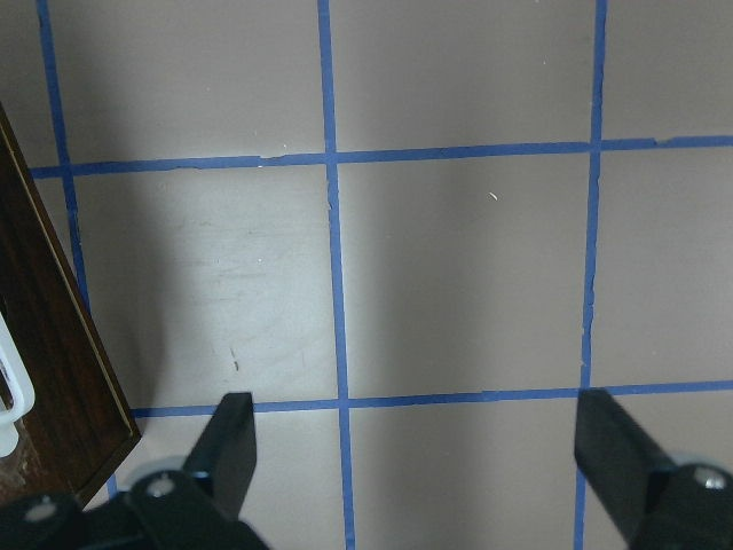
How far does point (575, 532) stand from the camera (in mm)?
564

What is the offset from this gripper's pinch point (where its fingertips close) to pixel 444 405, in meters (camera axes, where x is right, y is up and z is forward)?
(0.057, -0.092, 0.372)

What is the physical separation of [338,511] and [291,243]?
28.2cm

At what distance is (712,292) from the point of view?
513 mm

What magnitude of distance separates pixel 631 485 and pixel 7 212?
0.484 meters

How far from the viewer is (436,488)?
1.803 feet

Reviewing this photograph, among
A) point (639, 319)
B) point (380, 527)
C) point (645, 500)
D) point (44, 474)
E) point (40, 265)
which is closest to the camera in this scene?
point (645, 500)

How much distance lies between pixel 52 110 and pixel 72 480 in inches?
12.23

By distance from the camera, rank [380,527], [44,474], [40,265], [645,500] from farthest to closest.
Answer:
[380,527] > [40,265] > [44,474] > [645,500]

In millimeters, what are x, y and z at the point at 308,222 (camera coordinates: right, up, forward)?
(-62, 46, 491)

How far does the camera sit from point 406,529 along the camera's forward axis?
559 mm

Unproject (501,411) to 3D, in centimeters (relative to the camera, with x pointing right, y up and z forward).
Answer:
(12.5, -13.9, 53.4)

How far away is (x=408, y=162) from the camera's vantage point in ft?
1.581

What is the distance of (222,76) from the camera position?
0.463m

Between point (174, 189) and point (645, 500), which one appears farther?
point (174, 189)

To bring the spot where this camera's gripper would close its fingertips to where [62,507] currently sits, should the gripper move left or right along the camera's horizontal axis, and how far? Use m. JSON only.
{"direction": "left", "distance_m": 0.067}

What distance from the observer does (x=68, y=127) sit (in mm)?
468

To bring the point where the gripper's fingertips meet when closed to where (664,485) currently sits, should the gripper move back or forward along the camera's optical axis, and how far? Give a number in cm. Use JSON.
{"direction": "back", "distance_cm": 5.4}

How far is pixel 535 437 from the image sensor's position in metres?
0.540

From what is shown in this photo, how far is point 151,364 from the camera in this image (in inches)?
20.28

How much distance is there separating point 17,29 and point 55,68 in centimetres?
4.2

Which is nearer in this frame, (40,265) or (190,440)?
(40,265)

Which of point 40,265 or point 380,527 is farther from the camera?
point 380,527

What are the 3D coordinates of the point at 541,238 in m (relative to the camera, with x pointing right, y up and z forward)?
(0.154, 0.032, 0.499)

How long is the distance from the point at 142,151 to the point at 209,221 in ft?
0.272

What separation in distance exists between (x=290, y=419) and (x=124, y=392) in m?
0.163

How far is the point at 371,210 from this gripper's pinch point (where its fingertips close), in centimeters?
34.5
